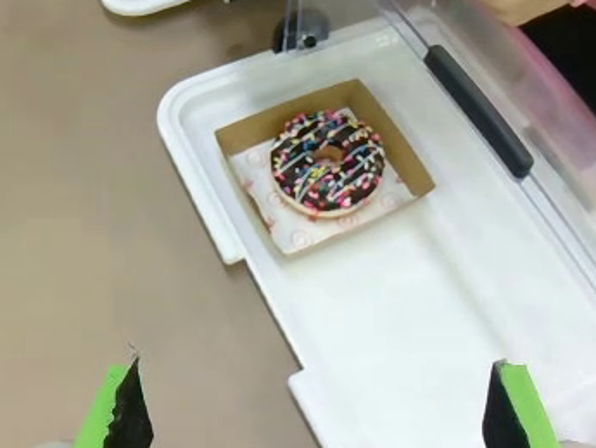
Prompt: From this photo, how wide is the chocolate donut at 327,156, in inches? Tell me briefly.
Response: Measured across, the chocolate donut at 327,156 comes to 3.6 inches.

Prompt: In this picture, how far from the camera is the chocolate donut at 327,156, in inches? Tell me briefly.
Response: The depth at the chocolate donut at 327,156 is 19.8 inches.

